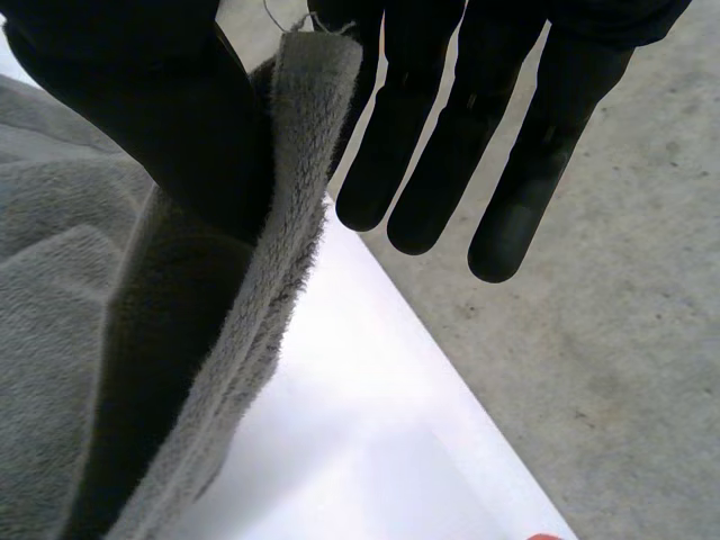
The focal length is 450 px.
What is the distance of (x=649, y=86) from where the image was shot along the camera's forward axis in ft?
1.79

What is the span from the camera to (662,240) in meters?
0.54

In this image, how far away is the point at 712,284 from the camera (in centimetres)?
51.5

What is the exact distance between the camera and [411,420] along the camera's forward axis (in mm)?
493

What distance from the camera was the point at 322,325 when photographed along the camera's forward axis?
1.601 feet

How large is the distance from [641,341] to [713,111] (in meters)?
0.28

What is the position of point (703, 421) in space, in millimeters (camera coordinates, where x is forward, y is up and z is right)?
(523, -185, 415)

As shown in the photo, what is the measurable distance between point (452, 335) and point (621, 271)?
0.803ft

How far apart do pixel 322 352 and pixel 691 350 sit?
0.44 m

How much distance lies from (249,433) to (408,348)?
309 mm

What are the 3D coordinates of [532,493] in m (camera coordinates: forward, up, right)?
(0.584, -0.302, 0.235)

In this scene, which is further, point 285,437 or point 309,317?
point 309,317

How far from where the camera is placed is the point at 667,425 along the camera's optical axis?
0.54 meters

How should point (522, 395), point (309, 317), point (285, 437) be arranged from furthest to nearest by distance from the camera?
point (522, 395)
point (309, 317)
point (285, 437)

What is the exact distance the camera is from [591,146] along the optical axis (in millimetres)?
580

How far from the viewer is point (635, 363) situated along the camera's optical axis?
560mm

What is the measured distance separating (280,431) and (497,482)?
1.059ft

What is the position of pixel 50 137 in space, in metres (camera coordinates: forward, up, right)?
(0.374, 0.110, -0.261)

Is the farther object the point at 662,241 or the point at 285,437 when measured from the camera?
the point at 662,241

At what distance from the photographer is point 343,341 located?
0.50 m

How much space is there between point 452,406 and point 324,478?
274 millimetres

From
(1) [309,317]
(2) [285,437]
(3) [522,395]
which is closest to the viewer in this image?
(2) [285,437]
